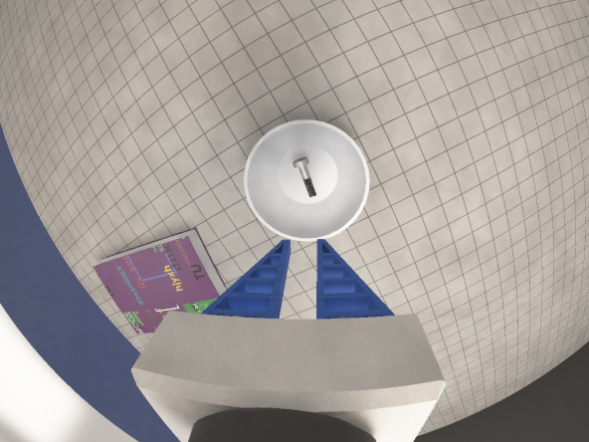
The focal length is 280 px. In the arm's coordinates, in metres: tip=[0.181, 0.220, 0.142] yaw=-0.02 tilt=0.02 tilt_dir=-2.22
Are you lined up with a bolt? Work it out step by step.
Bolt: pixel (305, 175)
Going straight down, the gripper lands at: (309, 196)
Error right in the image: about -0.002 m
Error up in the image: about 0.024 m
Image right, in the arm's axes = (cos(yaw), sin(yaw)) = (cos(-0.02), sin(-0.02)) = (1.000, -0.020)
Image up, in the arm's axes = (-sin(yaw), cos(yaw)) = (0.020, 1.000)
Move = error right * image right + error up * image up = -0.002 * (1.000, -0.020) + 0.024 * (0.020, 1.000) = (-0.002, 0.024) m
New position = tip + move = (0.181, 0.220) + (-0.002, 0.024) = (0.179, 0.244) m
Distance to move = sqrt((-0.002)^2 + 0.024^2) = 0.024 m
Lined up (within 0.02 m)? 0.024 >= 0.02, so no
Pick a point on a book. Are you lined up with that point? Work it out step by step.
Book: pixel (161, 279)
Going straight down, the gripper lands at: (309, 196)
Error right in the image: about -0.180 m
Error up in the image: about -0.095 m
Image right, in the arm's axes = (cos(yaw), sin(yaw)) = (cos(-0.02), sin(-0.02)) = (1.000, -0.020)
Image up, in the arm's axes = (-sin(yaw), cos(yaw)) = (0.020, 1.000)
Move = error right * image right + error up * image up = -0.180 * (1.000, -0.020) + (-0.095) * (0.020, 1.000) = (-0.182, -0.091) m
New position = tip + move = (0.181, 0.220) + (-0.182, -0.091) = (-0.001, 0.129) m
Distance to move = sqrt((-0.182)^2 + (-0.091)^2) = 0.203 m
Lined up (within 0.02 m)? 0.203 >= 0.02, so no
